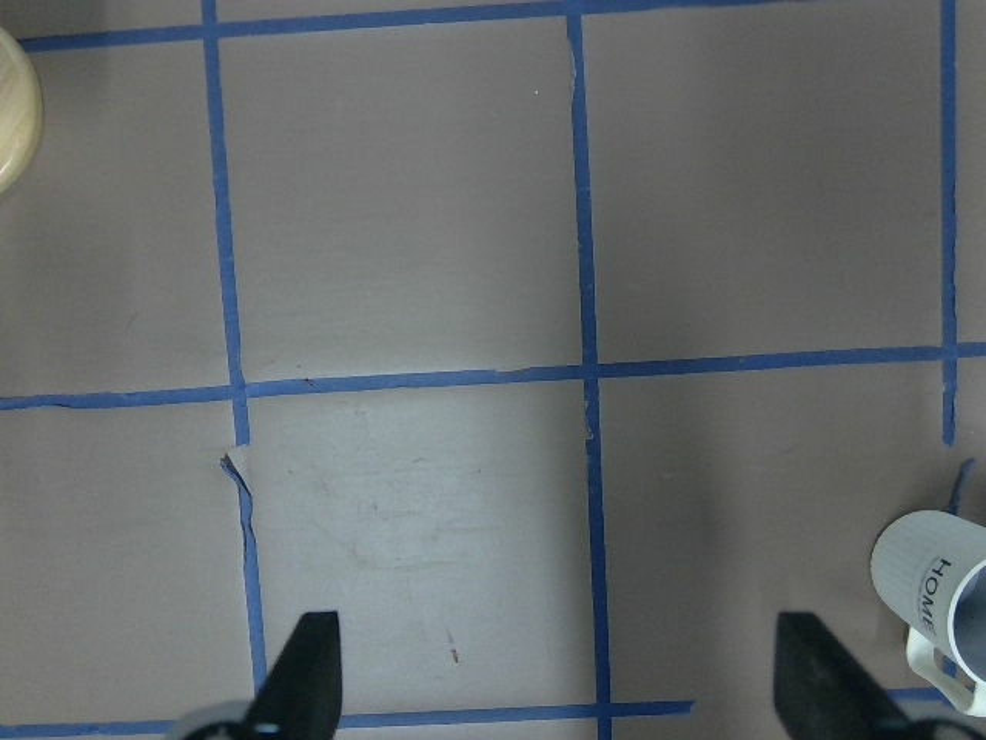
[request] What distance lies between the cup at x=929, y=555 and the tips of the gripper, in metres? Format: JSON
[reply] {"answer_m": 0.381}
